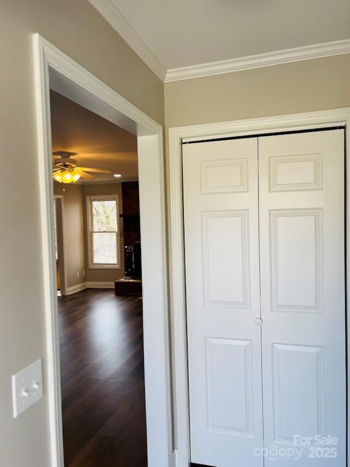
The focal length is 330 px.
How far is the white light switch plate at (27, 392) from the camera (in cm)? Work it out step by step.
Edge pixels: (40, 359), (14, 418)
Physical span ≈ 18.3 cm
Span in pixels = √((40 − 14)² + (418 − 359)²) = 64 px
Depth = focal length × physical span / span in pixels = 330 × 18.3 / 64 = 94.4 cm
